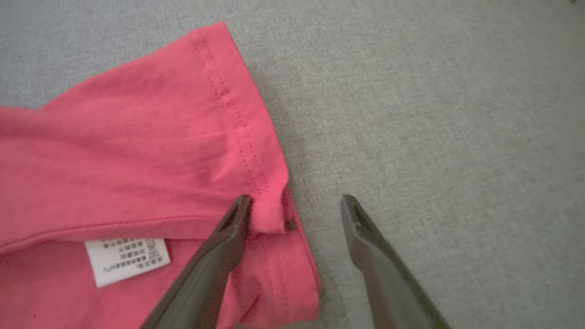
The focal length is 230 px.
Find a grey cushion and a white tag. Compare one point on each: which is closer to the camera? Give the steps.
Grey cushion: pixel (423, 90), depth ≈ 12.7 cm
White tag: pixel (122, 257), depth ≈ 9.0 cm
Comparison: 9.0 < 12.7
Closer: white tag
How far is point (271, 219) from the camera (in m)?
0.10
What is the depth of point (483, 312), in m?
0.10
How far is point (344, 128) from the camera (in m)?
0.12
